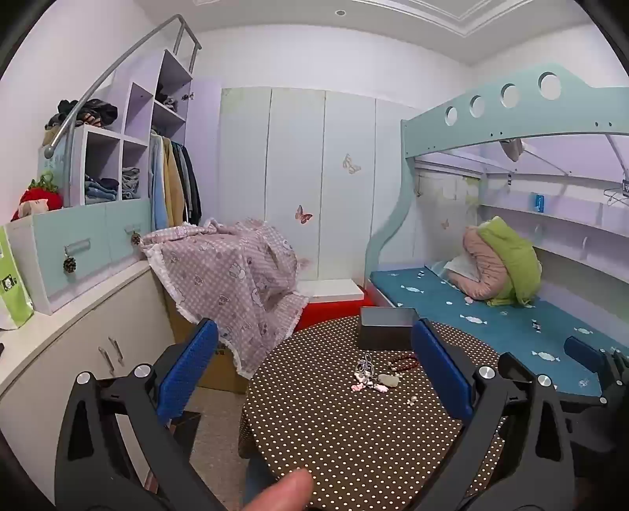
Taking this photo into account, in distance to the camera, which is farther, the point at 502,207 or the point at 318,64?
the point at 502,207

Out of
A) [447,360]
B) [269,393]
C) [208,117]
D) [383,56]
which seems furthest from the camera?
[383,56]

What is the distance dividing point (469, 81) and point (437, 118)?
131.2 cm

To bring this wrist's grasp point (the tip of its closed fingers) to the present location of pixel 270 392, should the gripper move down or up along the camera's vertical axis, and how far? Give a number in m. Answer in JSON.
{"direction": "down", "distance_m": 0.218}

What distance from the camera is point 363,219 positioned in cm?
178.8

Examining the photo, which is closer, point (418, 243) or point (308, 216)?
point (308, 216)

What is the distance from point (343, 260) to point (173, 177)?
1.318 m

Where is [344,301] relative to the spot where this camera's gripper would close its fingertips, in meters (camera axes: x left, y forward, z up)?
(-0.194, 1.424, -0.285)

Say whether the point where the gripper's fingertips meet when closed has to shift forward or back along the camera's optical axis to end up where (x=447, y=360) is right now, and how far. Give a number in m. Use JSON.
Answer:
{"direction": "back", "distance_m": 0.056}

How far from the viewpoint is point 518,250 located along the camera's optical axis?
45.30 inches

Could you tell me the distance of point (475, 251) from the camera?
1.399 m

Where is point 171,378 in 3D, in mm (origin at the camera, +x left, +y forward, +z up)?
(50, 65, -44)

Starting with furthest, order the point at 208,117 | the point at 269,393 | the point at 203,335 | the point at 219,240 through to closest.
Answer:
1. the point at 208,117
2. the point at 219,240
3. the point at 269,393
4. the point at 203,335

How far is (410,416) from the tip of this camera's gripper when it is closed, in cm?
34.1

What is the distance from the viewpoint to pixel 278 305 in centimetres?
146.5

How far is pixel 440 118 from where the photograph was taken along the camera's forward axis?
1.147 metres

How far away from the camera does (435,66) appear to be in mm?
1536

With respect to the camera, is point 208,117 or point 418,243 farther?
point 418,243

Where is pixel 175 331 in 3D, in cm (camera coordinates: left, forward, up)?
(71.9, 104.6, -40.8)

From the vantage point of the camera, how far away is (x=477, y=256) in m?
1.377

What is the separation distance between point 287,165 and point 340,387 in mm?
1516

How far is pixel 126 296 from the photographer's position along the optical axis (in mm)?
680

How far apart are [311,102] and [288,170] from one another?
0.555 meters

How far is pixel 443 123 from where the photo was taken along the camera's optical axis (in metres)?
1.130

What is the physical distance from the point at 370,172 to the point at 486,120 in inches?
39.37

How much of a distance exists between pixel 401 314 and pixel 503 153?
2011 mm

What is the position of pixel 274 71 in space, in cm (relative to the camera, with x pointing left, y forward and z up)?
(30.4, 141.9, 136.6)
